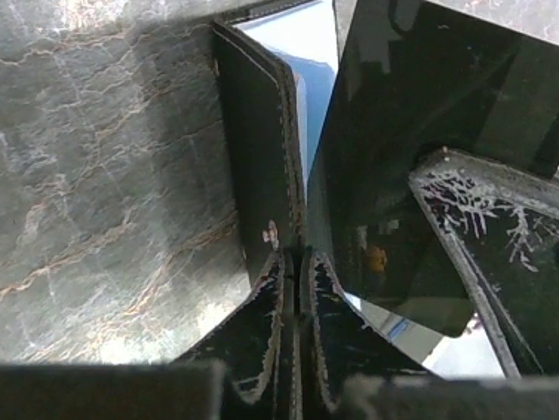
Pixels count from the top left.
Roughly how far is pixel (21, 254) from pixel (392, 211) in the actual scene?
[A] 5.7 cm [B] 3.3 cm [C] 9.8 cm
[C]
Please estimate how far pixel (6, 253) lies from pixel (427, 52).
[A] 42.4 cm [B] 11.6 cm [C] 22.2 cm
[B]
Depth order question: does pixel (80, 318) come after pixel (427, 52) going away from the camera?
[A] Yes [B] No
[A]
How far into the scene is pixel (21, 254), counting from the camera?
[A] 59.2 cm [B] 115.0 cm [C] 15.7 cm [D] 30.5 cm
[C]
Range to pixel (42, 260)?
[A] 54.0 cm [B] 29.6 cm [C] 16.2 cm
[C]
depth from camera for pixel (6, 253)
[A] 26.3 cm [B] 15.3 cm [C] 77.5 cm [D] 45.1 cm
[B]
Please report the distance between the lens and pixel (430, 241).
[A] 25.5 cm [B] 8.8 cm [C] 15.0 cm [D] 43.4 cm
[C]
